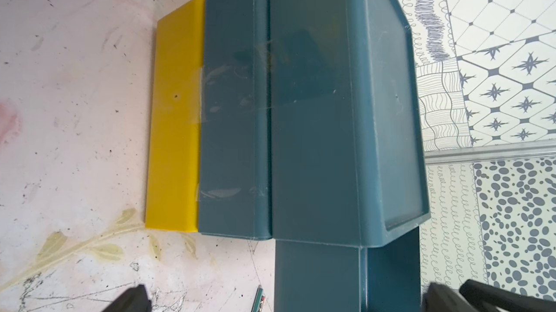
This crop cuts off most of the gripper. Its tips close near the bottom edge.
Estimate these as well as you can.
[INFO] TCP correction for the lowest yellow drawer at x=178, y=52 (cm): 10.2 left, 3.1 up
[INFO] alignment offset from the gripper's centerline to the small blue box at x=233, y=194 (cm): 4.0 left, 4.4 down
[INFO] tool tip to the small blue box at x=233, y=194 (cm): 12.8
